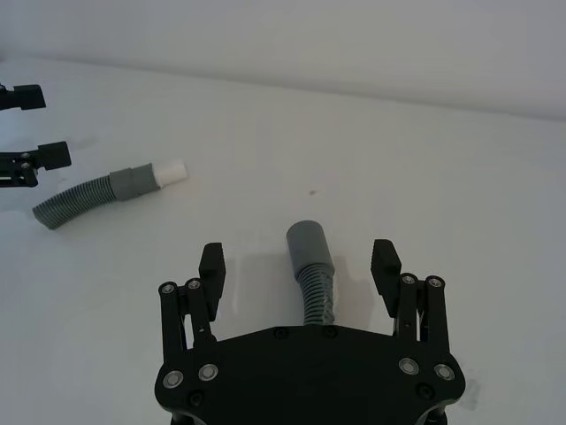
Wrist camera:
Of the spot at pixel x=112, y=34 and the spot at pixel x=239, y=46, the shallower in depth is the spot at pixel x=239, y=46.
The distance between the lens and the spot at pixel x=493, y=353 is 19 centimeters.
The camera sees the spot at pixel x=230, y=112 at a depth of 36 centimeters.
The z-distance from the camera to the spot at pixel x=333, y=346 is 11 centimeters.
Seen from the camera, of the spot at pixel x=276, y=186 and the spot at pixel x=375, y=316 the further one is the spot at pixel x=276, y=186.
Measured point to point, the spot at pixel x=239, y=46 and the spot at pixel x=112, y=34 are 20 centimeters apart.
